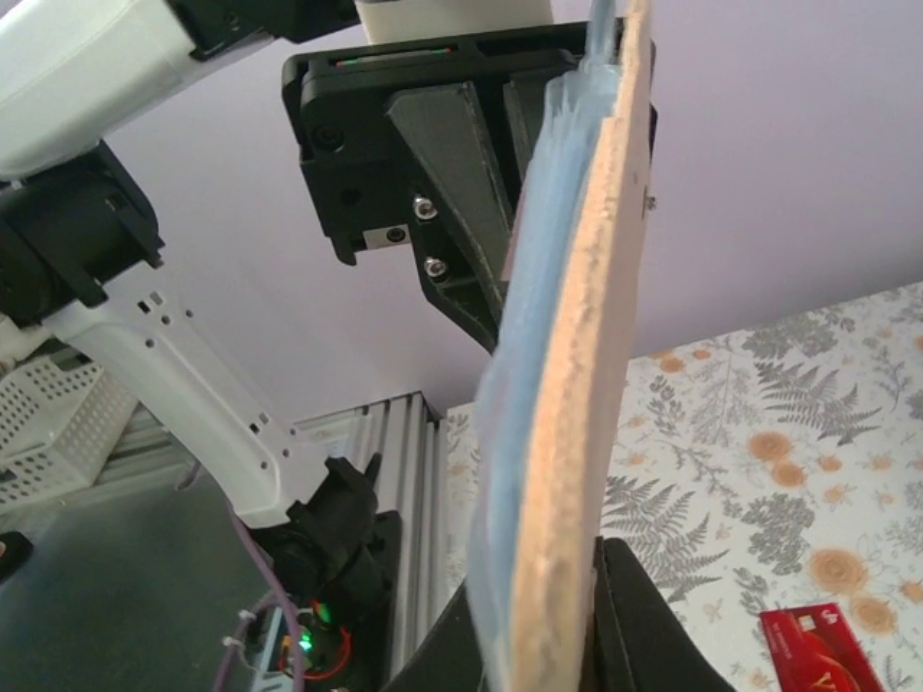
The TCP, moving up or down in the tool frame to center on the red credit card near (818, 656), needs to go 305 millimeters down.
Compared with the jaws, the red credit card near (818, 656) is off to the right.
The fingertips would come level with the red credit card near (818, 656) after a forward move of 230 millimeters.
